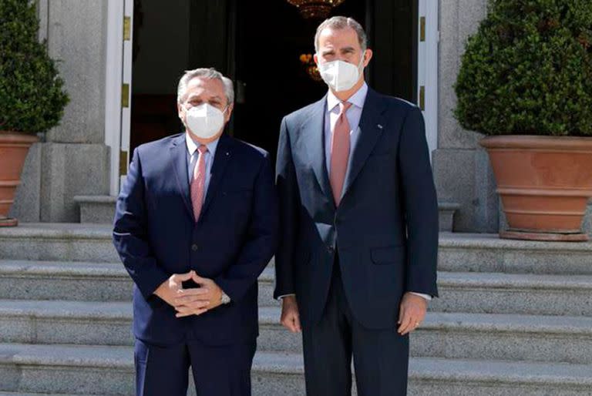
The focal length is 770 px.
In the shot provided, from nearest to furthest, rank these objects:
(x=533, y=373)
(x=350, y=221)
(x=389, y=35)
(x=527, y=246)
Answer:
(x=350, y=221), (x=533, y=373), (x=527, y=246), (x=389, y=35)

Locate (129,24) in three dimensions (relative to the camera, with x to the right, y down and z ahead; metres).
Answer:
(-1.21, -1.26, 5.62)

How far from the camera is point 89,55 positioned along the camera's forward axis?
5391mm

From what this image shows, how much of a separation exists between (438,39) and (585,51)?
1231mm

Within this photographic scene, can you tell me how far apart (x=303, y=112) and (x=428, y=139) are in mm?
2885

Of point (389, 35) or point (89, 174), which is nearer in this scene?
point (89, 174)

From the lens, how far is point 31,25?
15.7ft

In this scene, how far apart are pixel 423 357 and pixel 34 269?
6.83 feet

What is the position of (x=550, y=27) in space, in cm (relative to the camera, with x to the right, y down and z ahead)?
(139, -93, 422)

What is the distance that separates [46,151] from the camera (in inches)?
209

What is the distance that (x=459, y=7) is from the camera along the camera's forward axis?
5.12m

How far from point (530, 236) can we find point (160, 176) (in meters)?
2.48

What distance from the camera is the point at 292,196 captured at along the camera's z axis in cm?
248

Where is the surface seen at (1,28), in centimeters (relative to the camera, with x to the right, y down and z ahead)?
(-176, -101, 462)

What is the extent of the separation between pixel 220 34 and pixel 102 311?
3.99 meters

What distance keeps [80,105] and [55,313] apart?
6.63 feet

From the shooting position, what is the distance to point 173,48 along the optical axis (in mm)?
9219

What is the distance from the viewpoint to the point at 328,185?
2.39m

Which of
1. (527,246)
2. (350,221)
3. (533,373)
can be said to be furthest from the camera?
(527,246)

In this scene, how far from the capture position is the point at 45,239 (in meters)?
4.47

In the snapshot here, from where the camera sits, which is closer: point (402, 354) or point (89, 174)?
point (402, 354)

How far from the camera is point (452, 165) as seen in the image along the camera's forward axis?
16.9 ft

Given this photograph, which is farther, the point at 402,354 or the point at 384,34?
the point at 384,34
